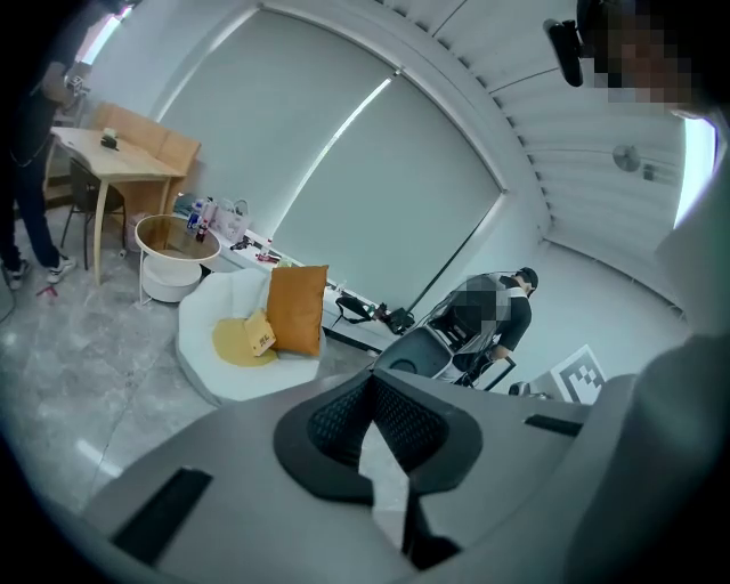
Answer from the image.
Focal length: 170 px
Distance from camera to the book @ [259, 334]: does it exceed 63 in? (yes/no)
No
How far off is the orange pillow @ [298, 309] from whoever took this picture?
Around 92.7 cm
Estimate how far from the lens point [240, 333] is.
Around 87.2 cm
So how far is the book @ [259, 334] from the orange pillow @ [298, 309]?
Around 26.7 cm
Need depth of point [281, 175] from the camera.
Around 123.6 cm
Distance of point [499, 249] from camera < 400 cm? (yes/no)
Yes
